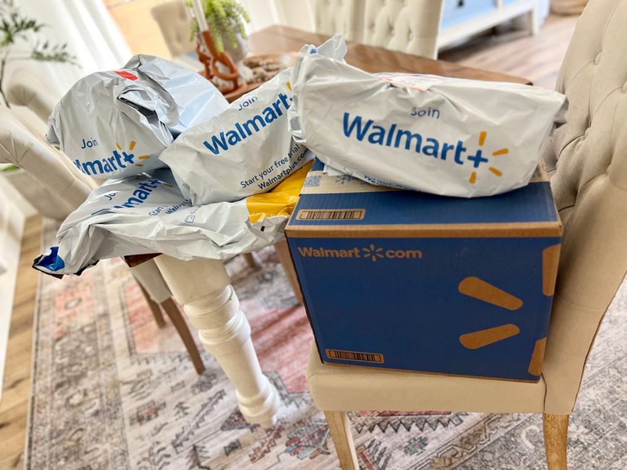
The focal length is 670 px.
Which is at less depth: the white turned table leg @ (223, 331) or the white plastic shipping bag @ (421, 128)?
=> The white plastic shipping bag
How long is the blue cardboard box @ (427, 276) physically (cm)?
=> Approx. 42.8 centimetres
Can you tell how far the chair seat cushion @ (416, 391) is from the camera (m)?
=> Approx. 1.242 metres
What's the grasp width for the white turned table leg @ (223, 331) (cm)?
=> Approx. 11.1 centimetres
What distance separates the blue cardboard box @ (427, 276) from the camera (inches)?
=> Approx. 42.1 inches
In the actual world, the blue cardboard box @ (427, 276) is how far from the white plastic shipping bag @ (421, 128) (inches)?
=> Approx. 9.3 inches
